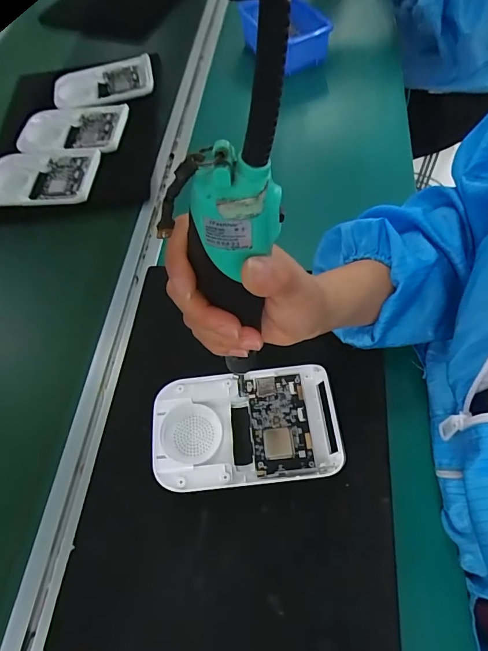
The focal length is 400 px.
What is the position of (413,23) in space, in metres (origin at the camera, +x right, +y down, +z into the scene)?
(0.276, -0.490, 0.651)

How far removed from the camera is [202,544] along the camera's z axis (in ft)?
1.025

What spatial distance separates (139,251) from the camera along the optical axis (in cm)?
48.6

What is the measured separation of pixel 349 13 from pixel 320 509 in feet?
2.989

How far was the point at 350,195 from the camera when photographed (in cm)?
89.7

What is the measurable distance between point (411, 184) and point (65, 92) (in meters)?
0.744

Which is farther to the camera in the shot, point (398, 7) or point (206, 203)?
point (398, 7)

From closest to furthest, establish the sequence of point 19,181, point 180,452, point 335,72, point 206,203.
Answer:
point 206,203, point 180,452, point 19,181, point 335,72

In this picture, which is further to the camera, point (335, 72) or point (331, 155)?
point (331, 155)

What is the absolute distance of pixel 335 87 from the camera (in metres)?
0.664

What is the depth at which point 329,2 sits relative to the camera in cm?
73.0

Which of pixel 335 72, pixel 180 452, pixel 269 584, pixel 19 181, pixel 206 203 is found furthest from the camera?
pixel 335 72

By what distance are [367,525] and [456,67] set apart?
2.630ft

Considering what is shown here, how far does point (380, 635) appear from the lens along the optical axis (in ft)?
0.898

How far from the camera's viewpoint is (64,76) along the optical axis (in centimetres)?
60.5

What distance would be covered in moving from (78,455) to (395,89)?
2.590 ft

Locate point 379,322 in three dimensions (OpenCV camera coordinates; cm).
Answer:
(10.7, -0.3, 31.5)

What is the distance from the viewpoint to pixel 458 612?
0.309 metres

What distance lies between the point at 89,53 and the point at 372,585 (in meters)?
0.863

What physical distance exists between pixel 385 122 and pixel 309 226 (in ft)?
0.838

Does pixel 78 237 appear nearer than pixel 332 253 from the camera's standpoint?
No

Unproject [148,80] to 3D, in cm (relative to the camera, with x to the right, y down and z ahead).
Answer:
(-13.9, -35.8, 58.6)

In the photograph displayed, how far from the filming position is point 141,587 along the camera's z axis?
0.994 feet
